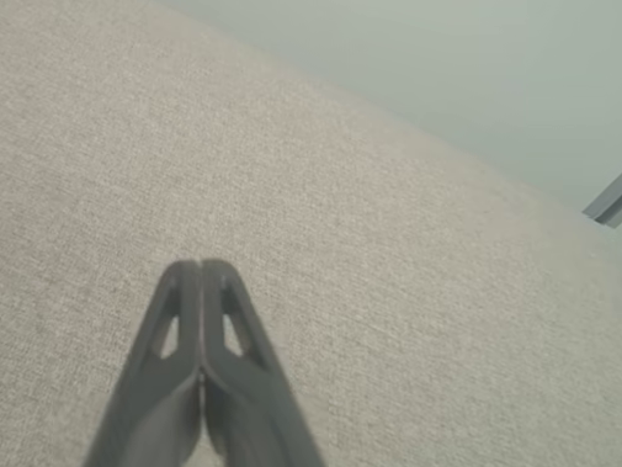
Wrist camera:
Tell me which of pixel (104,200) and pixel (356,49) sits nearer to the lens.
Answer: Pixel (104,200).
pixel (97,129) further from lens than pixel (415,35)
(Y/N)
Answer: N.
Please report the distance between the lens and pixel (0,5). [mm] No need to be exact.
Answer: 317 mm.
Compute the depth of pixel (484,334) in camera coordinates. [mm] No need to be exact.
Answer: 321 mm.
Quick one: depth of pixel (553,372), in mm? No need to be exact.
Answer: 330 mm.
Give an estimate of the distance between pixel (97,129) and pixel (484,334). [mm] No need to be exact.
Answer: 212 mm.
Give an estimate of the distance between pixel (553,372) and pixel (104,200). [mm] No need to be exact.
Answer: 235 mm.
